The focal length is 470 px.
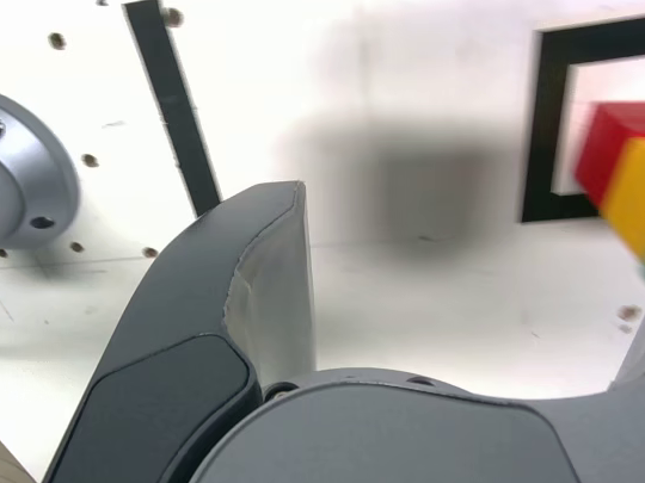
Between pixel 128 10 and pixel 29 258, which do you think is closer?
pixel 128 10

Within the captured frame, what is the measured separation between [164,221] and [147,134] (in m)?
0.06

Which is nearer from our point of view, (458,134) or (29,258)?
(458,134)

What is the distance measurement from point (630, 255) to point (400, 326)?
0.474ft

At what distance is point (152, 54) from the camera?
227mm

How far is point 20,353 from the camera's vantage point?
372mm

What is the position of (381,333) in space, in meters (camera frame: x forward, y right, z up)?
(0.332, 0.041, -0.064)

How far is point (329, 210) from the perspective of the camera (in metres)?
0.28

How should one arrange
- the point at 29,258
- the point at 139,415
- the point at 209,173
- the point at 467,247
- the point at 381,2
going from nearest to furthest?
the point at 139,415
the point at 381,2
the point at 209,173
the point at 467,247
the point at 29,258

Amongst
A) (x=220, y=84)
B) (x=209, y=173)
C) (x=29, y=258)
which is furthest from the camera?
(x=29, y=258)

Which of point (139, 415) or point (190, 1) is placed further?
point (190, 1)

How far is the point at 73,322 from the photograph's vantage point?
0.35 meters

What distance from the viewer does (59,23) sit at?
22.0 centimetres

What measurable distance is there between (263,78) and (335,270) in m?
0.13

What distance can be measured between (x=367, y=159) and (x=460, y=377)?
0.19m

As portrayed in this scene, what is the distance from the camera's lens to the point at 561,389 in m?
0.36

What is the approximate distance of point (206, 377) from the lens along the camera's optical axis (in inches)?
2.67

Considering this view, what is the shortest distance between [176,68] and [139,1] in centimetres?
3.4

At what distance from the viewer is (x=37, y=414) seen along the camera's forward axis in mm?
423

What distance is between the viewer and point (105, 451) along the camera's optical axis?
0.06 metres

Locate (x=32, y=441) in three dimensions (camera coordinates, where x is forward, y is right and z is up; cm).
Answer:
(45.2, -28.9, -20.1)

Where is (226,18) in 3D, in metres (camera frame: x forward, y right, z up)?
(0.217, -0.046, 0.107)

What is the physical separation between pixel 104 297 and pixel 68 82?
156 mm
